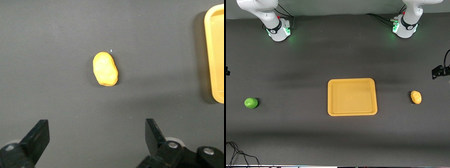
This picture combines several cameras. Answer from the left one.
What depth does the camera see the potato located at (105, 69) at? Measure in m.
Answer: around 0.416 m
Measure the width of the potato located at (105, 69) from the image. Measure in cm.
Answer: around 5.9 cm
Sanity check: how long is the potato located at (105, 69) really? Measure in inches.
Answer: around 3.6 in
